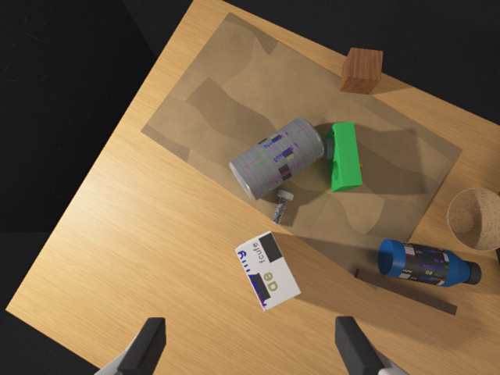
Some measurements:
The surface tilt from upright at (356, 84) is 0 degrees.
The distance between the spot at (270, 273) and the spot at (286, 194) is 5.6 inches.
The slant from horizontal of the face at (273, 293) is 0 degrees.
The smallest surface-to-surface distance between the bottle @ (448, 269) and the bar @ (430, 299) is 0.3 inches.
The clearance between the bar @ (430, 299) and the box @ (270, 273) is 3.7 inches.
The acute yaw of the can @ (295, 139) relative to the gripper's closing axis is 33 degrees.
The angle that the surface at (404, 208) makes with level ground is 0 degrees.
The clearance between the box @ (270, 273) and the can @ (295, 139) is 1.8 inches.
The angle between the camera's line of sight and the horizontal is 82 degrees.
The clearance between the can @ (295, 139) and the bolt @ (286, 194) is 0.3 inches.
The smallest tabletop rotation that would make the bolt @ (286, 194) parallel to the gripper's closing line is 68 degrees.
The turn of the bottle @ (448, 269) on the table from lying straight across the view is 11 degrees.
